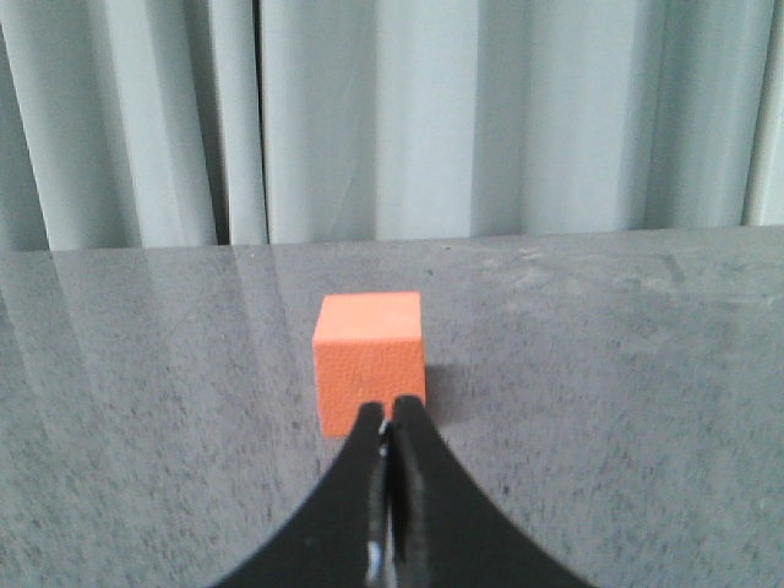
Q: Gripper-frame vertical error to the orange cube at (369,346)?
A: Down: 73 mm.
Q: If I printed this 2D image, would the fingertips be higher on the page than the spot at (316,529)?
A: Yes.
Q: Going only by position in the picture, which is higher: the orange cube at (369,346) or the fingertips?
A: The orange cube at (369,346).
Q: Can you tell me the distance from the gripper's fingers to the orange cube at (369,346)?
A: 201 mm.
